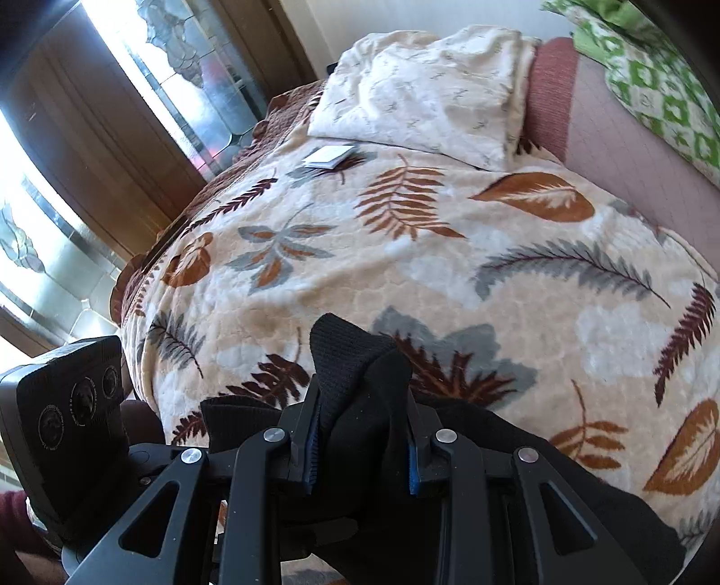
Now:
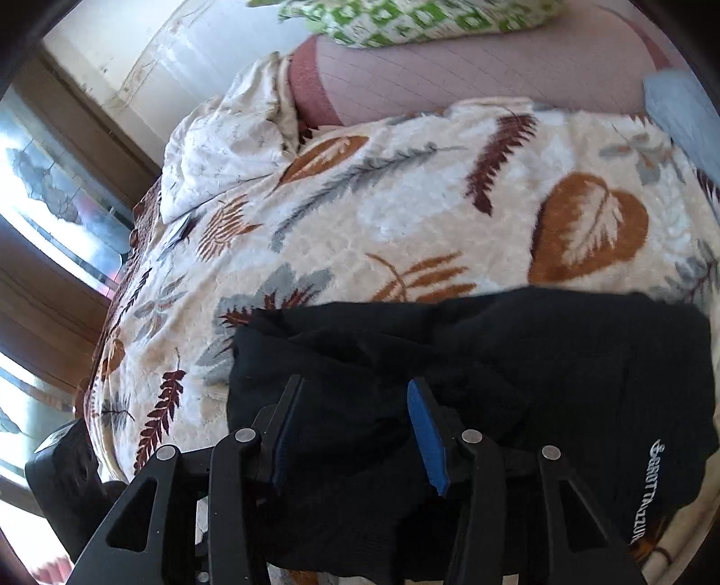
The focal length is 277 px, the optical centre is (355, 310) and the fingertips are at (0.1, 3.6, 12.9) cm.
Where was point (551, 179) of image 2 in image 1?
[698, 395]
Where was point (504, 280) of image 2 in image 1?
[635, 471]
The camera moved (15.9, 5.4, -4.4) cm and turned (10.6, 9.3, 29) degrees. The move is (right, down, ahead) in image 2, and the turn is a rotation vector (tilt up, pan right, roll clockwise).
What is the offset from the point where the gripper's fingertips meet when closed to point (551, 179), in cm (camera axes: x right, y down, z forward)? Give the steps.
Match in image 1: (698, 395)
Lens distortion: too large to triangulate
Estimated depth ≈ 19.1 cm
Right of the camera ≈ 18.5 cm
Down from the camera ≈ -12.3 cm
Offset = (right, down, depth) − fingertips = (18.5, -12.3, 19.1) − (0.1, 3.6, 12.9) = (18.4, -15.9, 6.2) cm
Between the fingers? no
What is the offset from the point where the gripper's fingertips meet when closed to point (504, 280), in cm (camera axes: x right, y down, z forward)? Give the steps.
Match in image 1: (635, 471)
Lens distortion: too large to triangulate
Estimated depth ≈ 17.5 cm
Right of the camera ≈ 10.5 cm
Down from the camera ≈ -2.1 cm
Offset = (right, down, depth) − fingertips = (10.5, -2.1, 17.5) − (0.1, 3.6, 12.9) = (10.4, -5.7, 4.6) cm
Between the fingers? no
